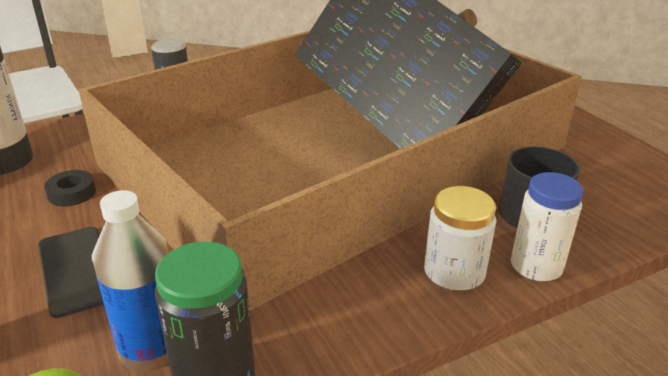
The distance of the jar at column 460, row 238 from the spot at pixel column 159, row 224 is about 36.8 cm.
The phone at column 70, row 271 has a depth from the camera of 69.8 cm.
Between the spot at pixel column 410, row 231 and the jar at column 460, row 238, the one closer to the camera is the jar at column 460, row 238.
